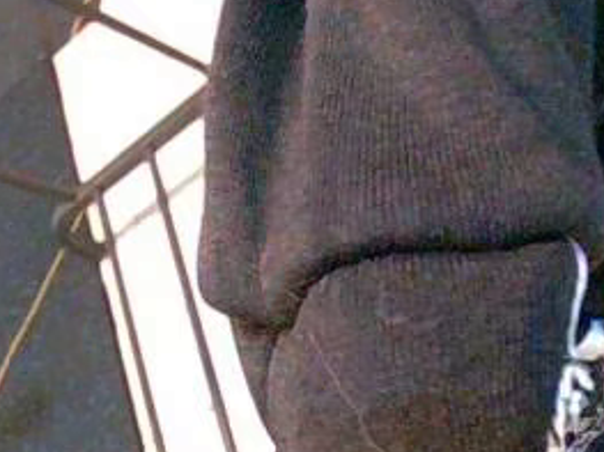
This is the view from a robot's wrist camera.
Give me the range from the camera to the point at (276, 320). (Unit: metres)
0.080 metres
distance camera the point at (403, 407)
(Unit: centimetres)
6.5 centimetres
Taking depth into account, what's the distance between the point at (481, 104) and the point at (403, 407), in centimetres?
2.8 centimetres
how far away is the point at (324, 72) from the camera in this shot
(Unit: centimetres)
8.8 centimetres
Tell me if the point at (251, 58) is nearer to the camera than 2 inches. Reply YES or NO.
NO
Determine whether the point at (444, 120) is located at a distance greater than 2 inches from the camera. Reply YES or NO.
YES
